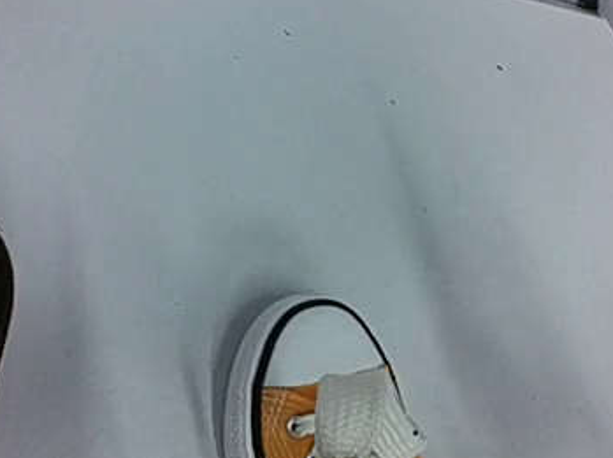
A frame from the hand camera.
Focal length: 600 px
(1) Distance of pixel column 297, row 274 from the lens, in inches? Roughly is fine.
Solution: 13 in.
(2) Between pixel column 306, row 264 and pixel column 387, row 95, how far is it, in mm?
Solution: 159 mm.
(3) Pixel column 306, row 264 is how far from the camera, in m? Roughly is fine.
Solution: 0.34 m.
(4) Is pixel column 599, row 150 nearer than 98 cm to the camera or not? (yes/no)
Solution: Yes.
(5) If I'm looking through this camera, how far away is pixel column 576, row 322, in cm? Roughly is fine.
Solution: 40 cm.
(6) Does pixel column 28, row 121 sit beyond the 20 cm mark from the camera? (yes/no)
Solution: Yes.
